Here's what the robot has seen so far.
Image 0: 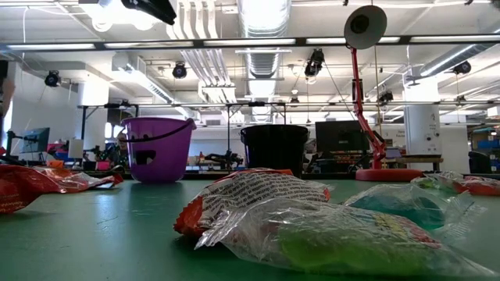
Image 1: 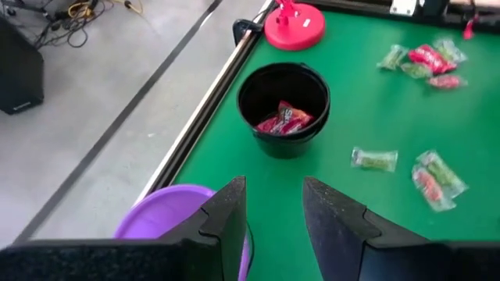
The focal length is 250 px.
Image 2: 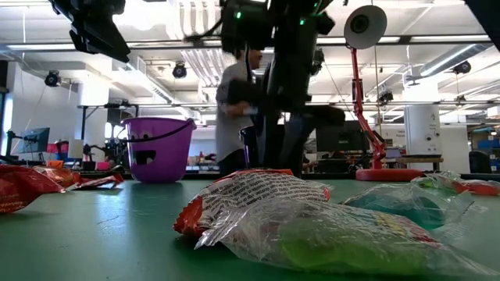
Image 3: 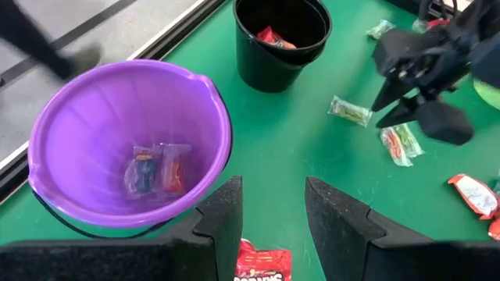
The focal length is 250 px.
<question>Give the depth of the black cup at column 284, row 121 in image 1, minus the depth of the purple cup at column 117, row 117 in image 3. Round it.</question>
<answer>0.17 meters.</answer>
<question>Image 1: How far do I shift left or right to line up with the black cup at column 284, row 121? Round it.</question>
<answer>0.05 meters to the right.</answer>
